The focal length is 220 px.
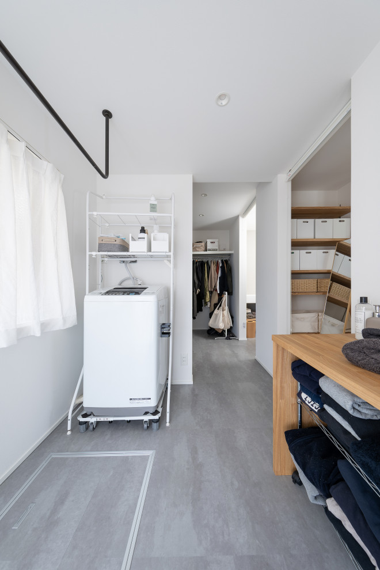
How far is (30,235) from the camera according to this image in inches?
49.1

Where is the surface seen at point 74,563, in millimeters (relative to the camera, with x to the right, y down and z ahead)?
(-431, 1040, 838)

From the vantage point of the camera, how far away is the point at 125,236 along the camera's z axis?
2422 mm

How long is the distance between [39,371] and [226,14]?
7.01ft

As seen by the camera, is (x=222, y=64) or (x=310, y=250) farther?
(x=310, y=250)

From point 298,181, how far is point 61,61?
2589 mm

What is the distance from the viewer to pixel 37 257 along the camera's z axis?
54.7 inches

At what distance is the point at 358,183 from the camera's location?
1201mm

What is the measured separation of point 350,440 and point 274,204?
2335 mm

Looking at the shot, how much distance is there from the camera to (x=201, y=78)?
4.11ft

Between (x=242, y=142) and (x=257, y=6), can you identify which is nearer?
(x=257, y=6)

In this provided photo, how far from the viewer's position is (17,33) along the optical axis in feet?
3.37

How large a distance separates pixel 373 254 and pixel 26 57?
2.02m

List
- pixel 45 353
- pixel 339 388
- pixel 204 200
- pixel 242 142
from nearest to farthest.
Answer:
pixel 339 388 → pixel 45 353 → pixel 242 142 → pixel 204 200

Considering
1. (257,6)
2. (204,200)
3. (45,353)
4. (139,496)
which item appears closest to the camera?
(257,6)

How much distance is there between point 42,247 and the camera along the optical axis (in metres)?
1.42

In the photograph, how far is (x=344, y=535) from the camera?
2.53ft

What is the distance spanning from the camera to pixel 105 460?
1.35 m

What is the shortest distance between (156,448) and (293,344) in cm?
115

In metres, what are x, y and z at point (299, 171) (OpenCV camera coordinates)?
(1.16, -1.20, 2.39)

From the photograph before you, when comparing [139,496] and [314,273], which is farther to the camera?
[314,273]

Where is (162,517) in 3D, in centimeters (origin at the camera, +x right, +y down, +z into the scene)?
(-12, 105, 101)

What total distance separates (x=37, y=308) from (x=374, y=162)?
75.4 inches
